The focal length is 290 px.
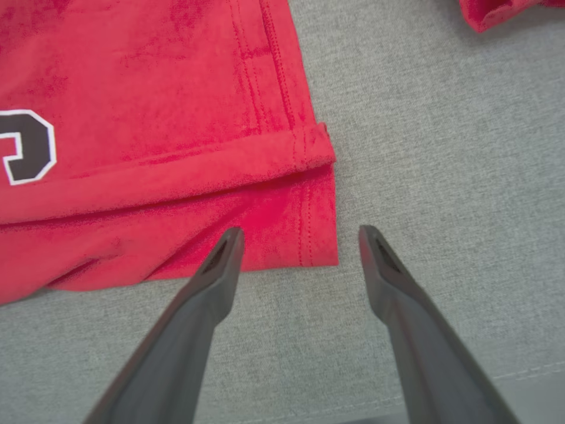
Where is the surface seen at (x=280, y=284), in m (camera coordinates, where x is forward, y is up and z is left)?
(0.151, -0.038, 0.001)

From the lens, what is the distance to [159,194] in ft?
0.50

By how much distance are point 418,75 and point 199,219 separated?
13.9 centimetres

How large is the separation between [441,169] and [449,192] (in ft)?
0.04

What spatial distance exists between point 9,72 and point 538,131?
0.30 metres

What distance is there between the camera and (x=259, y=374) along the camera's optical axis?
6.11 inches

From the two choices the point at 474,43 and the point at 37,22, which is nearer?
the point at 474,43

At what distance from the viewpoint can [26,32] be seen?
0.569ft

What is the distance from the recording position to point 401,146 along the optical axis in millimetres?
146

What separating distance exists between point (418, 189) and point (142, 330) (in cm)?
16.7

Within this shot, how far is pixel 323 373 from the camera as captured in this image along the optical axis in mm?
151

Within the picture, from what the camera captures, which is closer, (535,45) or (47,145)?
(535,45)

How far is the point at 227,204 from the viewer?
0.506 feet

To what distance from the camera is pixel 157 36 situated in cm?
16.3

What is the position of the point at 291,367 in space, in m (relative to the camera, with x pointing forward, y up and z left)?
(0.153, -0.083, -0.005)

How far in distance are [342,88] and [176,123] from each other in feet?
0.30

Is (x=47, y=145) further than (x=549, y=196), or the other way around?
(x=47, y=145)

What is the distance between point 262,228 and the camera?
0.485 ft

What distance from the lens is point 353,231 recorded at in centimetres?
14.7

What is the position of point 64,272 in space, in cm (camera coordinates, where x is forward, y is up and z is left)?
(15.3, -3.3, 11.6)

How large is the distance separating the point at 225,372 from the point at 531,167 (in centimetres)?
19.1
